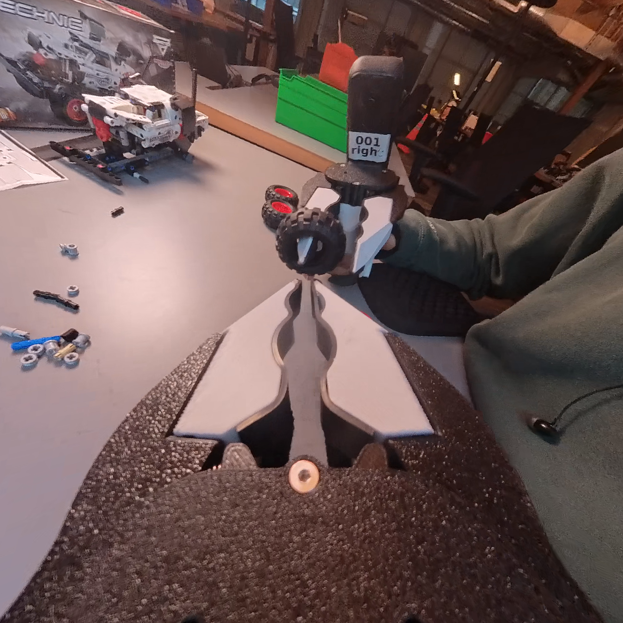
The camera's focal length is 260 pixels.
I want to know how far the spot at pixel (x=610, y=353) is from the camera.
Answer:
0.195 m
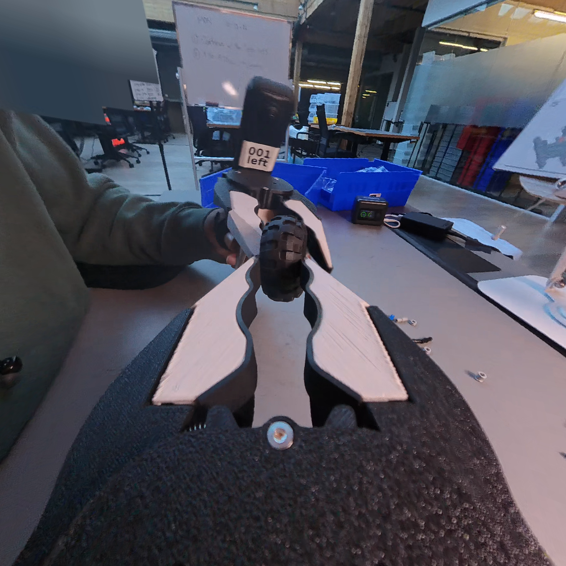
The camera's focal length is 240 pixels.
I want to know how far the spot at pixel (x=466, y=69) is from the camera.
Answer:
3.923 m
